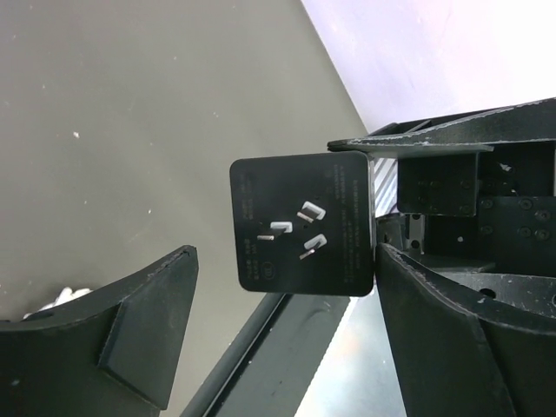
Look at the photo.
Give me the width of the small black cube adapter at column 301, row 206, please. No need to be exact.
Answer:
0.06 m
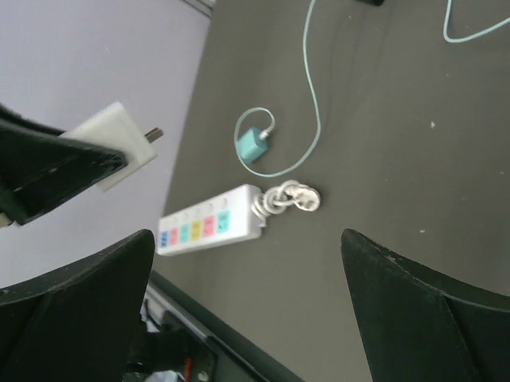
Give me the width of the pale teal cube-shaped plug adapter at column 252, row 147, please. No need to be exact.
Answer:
0.04 m
